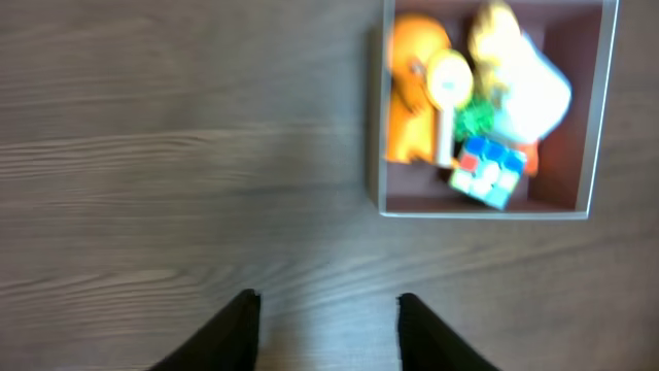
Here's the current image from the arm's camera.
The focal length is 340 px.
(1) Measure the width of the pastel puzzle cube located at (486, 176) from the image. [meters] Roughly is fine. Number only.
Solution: 0.06
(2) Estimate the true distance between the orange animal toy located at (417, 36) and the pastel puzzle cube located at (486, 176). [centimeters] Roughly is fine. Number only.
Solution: 15
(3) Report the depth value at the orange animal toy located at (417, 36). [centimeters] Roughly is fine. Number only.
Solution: 30
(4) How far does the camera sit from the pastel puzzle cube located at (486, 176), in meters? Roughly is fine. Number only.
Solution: 0.32
